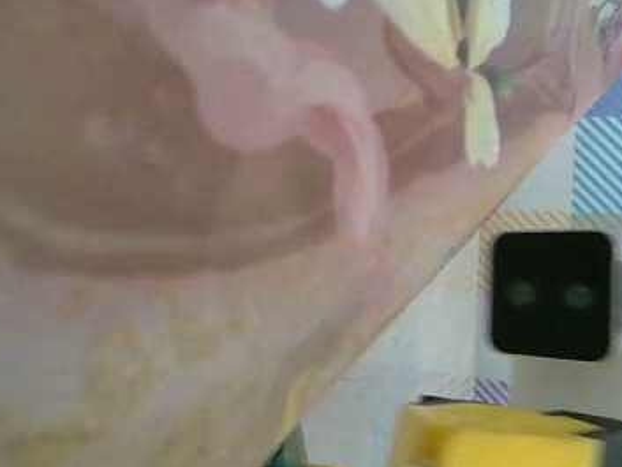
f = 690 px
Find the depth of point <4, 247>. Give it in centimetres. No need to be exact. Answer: 4
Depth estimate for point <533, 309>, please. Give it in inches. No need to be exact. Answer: 9
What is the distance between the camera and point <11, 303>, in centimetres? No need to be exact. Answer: 4
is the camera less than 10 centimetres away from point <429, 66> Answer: Yes.
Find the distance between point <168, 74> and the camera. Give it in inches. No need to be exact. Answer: 2
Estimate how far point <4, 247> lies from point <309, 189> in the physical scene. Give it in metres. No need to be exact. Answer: 0.03
